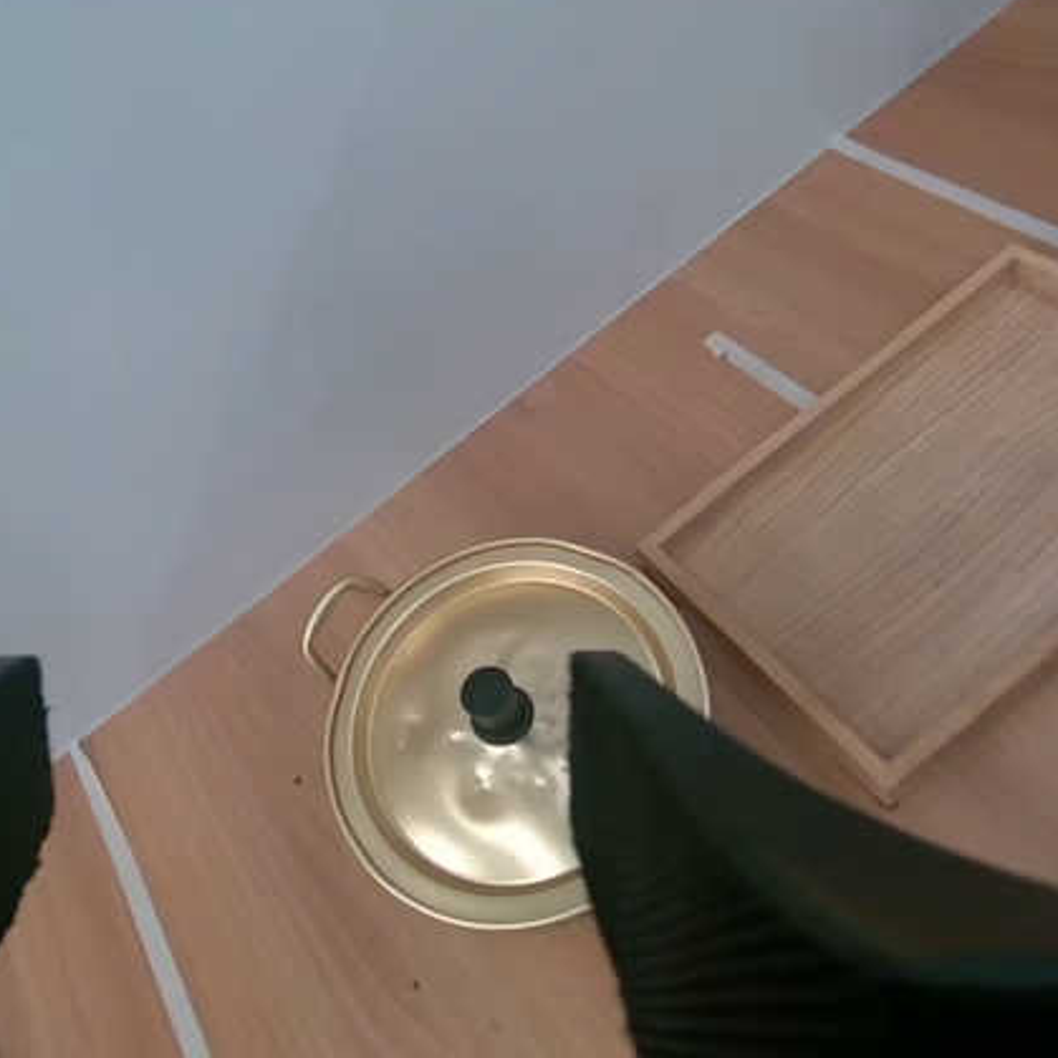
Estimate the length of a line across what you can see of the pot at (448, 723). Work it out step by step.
Real size ~ 16.7 cm
Edge pixels: (470, 548), (562, 918)
Size in the image = sqrt((562 - 470)**2 + (918 - 548)**2) = 381 px
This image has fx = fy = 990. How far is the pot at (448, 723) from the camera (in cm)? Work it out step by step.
Depth = focal length * real size / size in the image = 990 * 16.7 / 381 = 43.4 cm
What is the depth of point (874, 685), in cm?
43.0
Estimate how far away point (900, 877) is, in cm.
6.4
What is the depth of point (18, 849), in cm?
10.9
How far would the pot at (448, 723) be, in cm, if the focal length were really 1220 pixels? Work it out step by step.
Depth = focal length * real size / size in the image = 1220 * 16.7 / 381 = 53.5 cm
